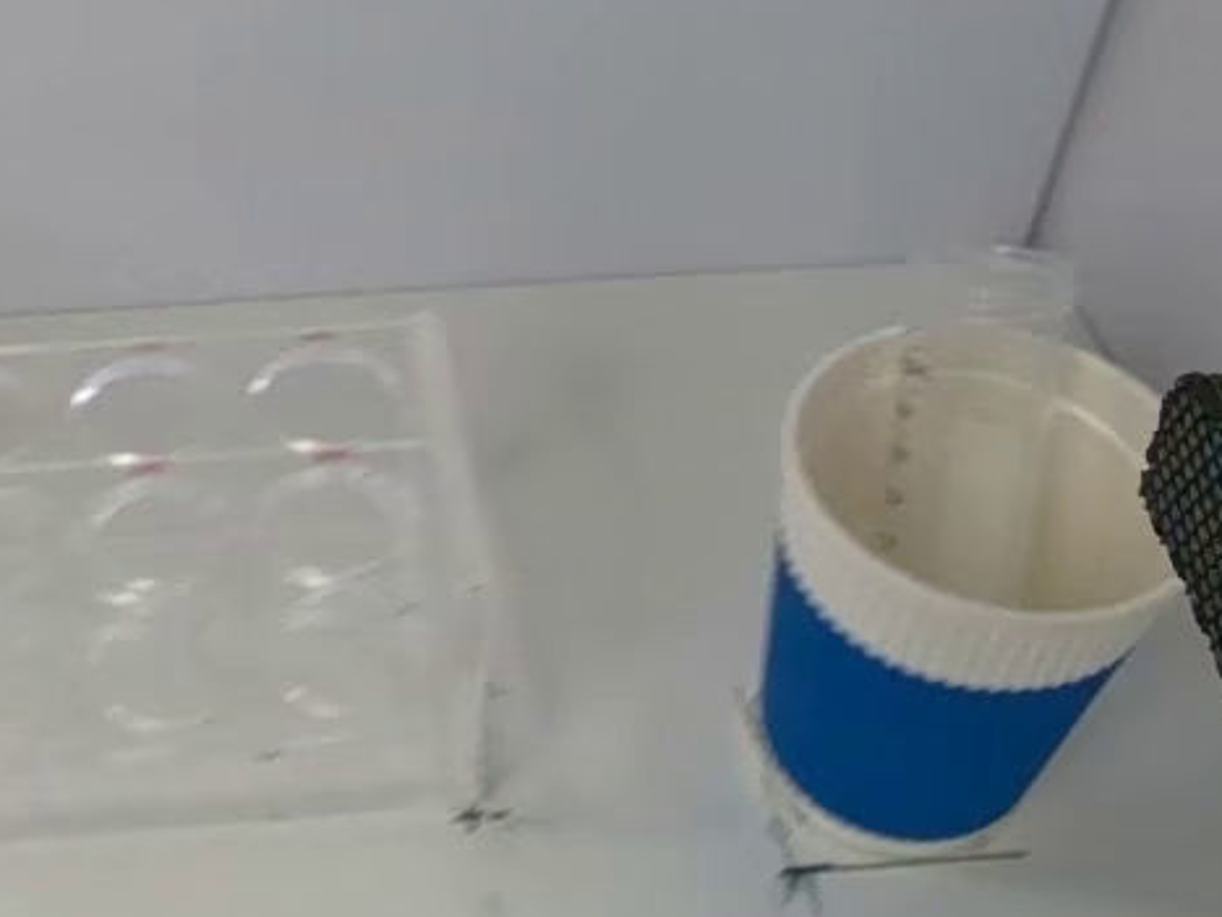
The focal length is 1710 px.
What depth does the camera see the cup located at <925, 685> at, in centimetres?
30.5
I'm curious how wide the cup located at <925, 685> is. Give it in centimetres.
6.6
